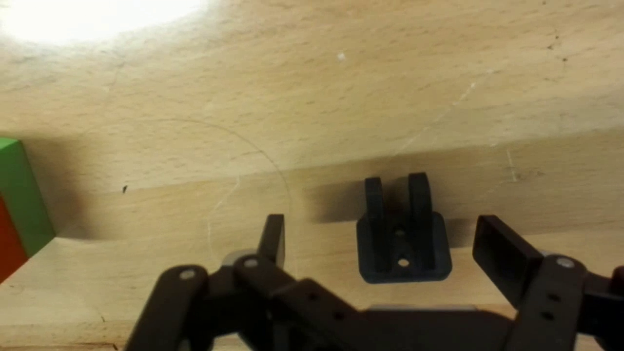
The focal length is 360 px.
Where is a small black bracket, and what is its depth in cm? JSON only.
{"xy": [403, 252], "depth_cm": 16.0}
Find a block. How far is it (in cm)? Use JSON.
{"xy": [20, 191], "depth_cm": 18.3}
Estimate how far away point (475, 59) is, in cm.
13.6
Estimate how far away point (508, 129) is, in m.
0.148
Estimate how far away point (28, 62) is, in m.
0.158
